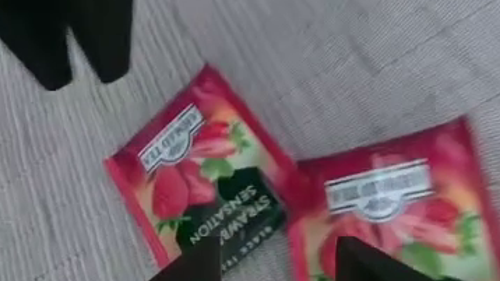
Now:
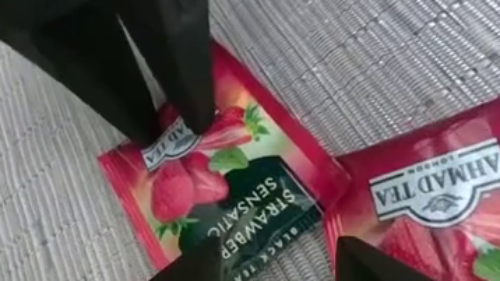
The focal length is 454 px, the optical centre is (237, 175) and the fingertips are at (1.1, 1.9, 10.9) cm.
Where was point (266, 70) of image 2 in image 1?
[250, 91]
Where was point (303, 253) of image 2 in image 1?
[273, 246]
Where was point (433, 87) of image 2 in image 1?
[382, 115]
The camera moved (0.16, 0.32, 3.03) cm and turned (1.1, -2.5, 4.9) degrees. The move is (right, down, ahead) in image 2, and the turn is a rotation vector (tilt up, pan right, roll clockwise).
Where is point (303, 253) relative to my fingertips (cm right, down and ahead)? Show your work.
Same point in image 1: (273, 246)
Lens distortion: small
With the camera's turn undone = (273, 246) rotated by (-1.1, 2.5, -4.9) degrees = (300, 251)
Parallax in x = 300 - 303 = -3 px, too small to triangulate
Estimated depth ~ 13.0 cm
Right of the camera = (x - centre x) * depth / focal length = (303 - 237) * 13.0 / 454 = 1.9 cm
Down from the camera = (y - centre y) * depth / focal length = (253 - 175) * 13.0 / 454 = 2.2 cm
From the fingertips = (right, down, depth) - fingertips = (1.9, 2.2, 13.0) - (1.1, 1.9, 10.9) = (0.8, 0.3, 2.1) cm
Between the fingers? no
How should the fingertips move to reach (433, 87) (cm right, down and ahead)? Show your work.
Same point in image 1: (382, 115)
Lens distortion: small
With the camera's turn undone = (382, 115) rotated by (-1.1, 2.5, -4.9) degrees = (398, 110)
Parallax in x = 398 - 433 = -35 px
Pixels from centre = 398 - 237 = 161 px
Depth = (focal length * move right - pixels from centre * move ahead) / parallax = (454 * 0.16 - 161 * 3.03) / (-35) = (72.64 - 487.83) / (-35) = -415.19 / (-35) = 11.9 cm
Right of the camera = (x - centre x) * depth / focal length = (433 - 237) * 11.9 / 454 = 5.1 cm
Down from the camera = (y - centre y) * depth / focal length = (87 - 175) * 11.9 / 454 = -2.3 cm
From the fingertips = (right, down, depth) - fingertips = (5.1, -2.3, 11.9) - (1.1, 1.9, 10.9) = (4.0, -4.2, 1.0) cm
Between the fingers? no
